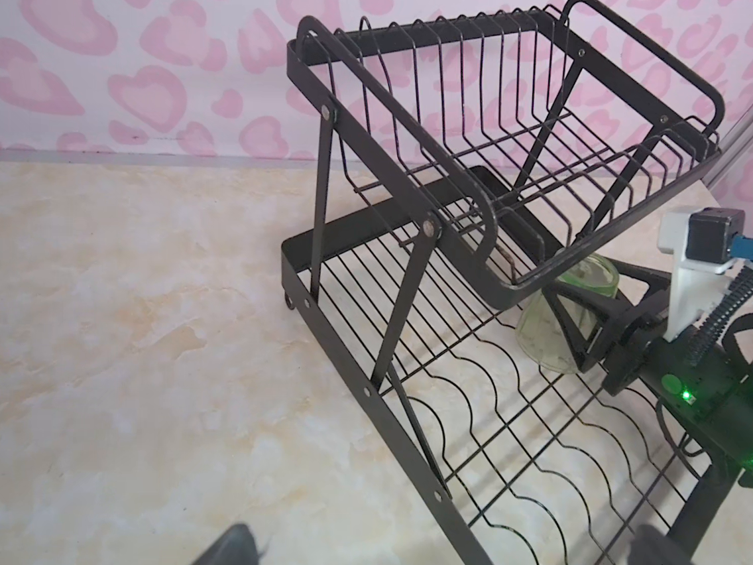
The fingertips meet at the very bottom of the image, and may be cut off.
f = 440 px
Need the left-right offset of the dish rack located at (369,390) wrt the fingertips.
Left 60 millimeters
Is the gripper going to be short of the dish rack located at (369,390) even after moving 100 millimeters in the direction it points? Answer yes or no.
Yes
